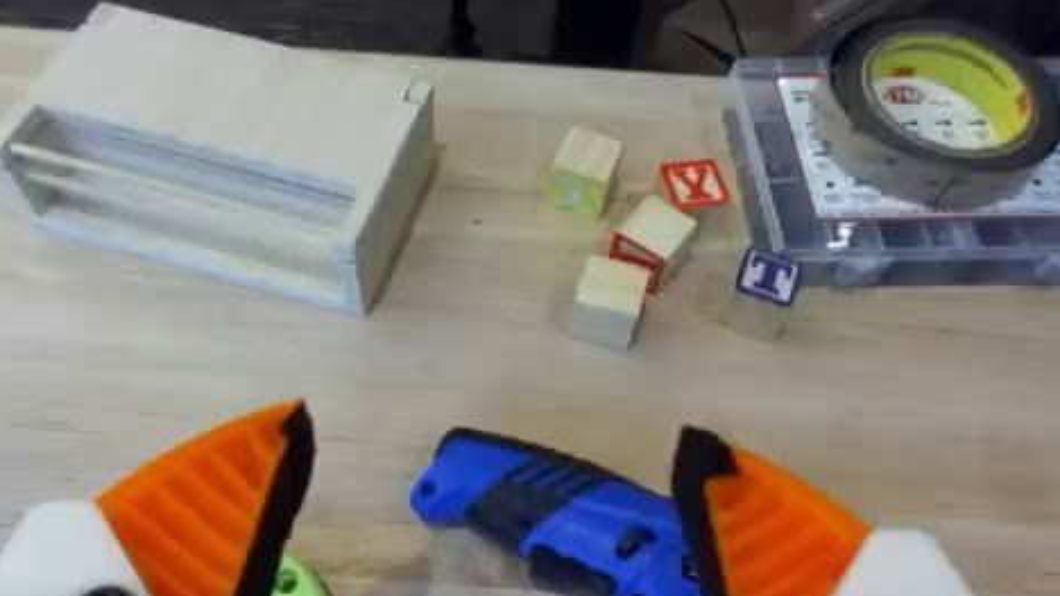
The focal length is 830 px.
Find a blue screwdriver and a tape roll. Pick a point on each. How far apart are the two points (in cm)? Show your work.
Blue screwdriver: pixel (567, 522), depth ≈ 32.1 cm
Tape roll: pixel (929, 132), depth ≈ 42.6 cm
Difference in the image plane ≈ 27.0 cm
Depth difference = 42.6 - 32.1 = 10.5 cm
Distance = sqrt(difference in the image plane^2 + depth difference^2) = sqrt(27.0^2 + 10.5^2) = 29.0 cm
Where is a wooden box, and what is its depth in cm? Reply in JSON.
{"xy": [227, 159], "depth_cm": 38.5}
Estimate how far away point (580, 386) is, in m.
0.392
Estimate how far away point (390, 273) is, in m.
0.419
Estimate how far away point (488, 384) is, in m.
0.391
